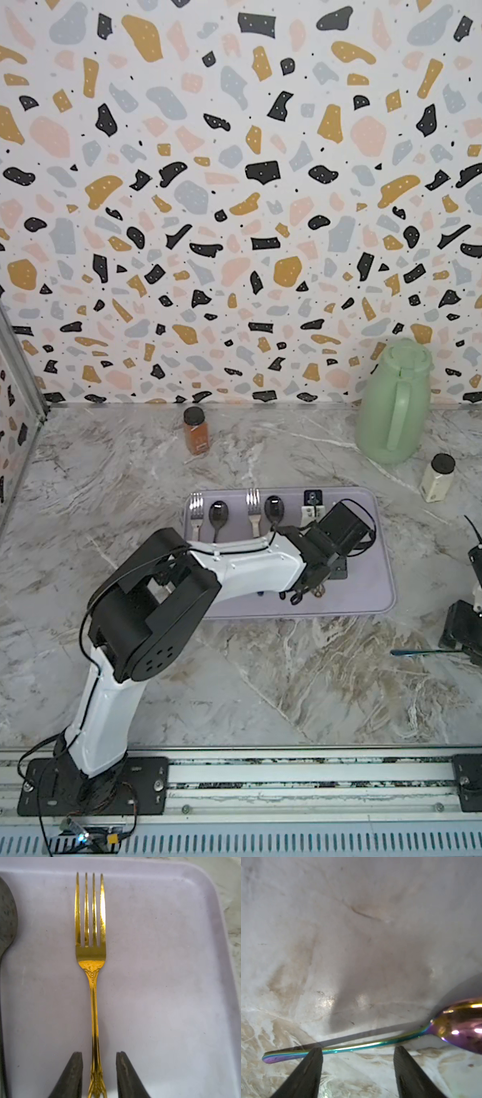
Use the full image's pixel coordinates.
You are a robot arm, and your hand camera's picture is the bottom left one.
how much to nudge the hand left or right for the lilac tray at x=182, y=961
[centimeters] It comes to 7.5 cm right.
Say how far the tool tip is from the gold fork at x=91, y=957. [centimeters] Something like 7.1 cm.
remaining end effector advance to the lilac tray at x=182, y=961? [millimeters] Roughly 57 mm ahead of the tips.
